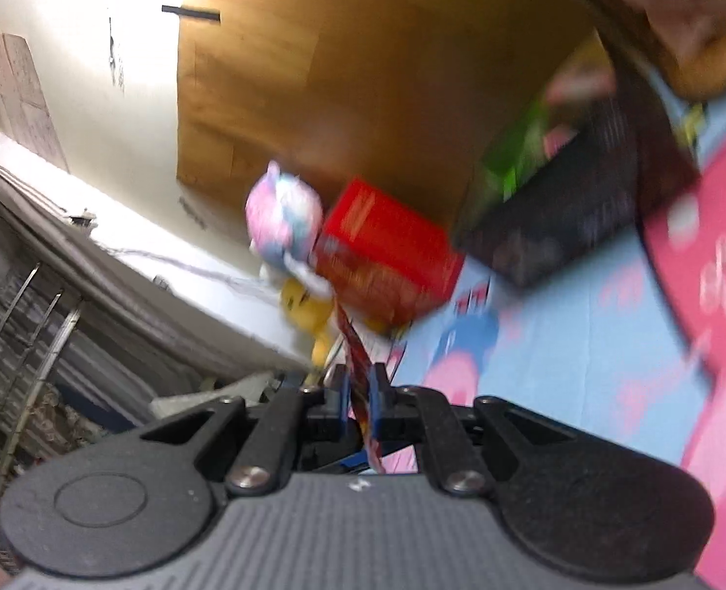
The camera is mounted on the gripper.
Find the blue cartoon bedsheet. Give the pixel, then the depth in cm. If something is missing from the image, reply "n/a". (562, 335), 24cm
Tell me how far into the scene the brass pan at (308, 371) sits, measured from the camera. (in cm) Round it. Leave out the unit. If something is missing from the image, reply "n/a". n/a
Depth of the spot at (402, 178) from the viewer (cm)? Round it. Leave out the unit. 51
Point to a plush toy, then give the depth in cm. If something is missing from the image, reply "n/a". (283, 222), 53cm
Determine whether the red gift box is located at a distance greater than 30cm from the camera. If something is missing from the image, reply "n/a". Yes.
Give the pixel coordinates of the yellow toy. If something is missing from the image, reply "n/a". (307, 310)
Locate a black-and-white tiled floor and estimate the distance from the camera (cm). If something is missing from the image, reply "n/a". n/a
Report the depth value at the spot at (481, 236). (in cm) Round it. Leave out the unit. 28
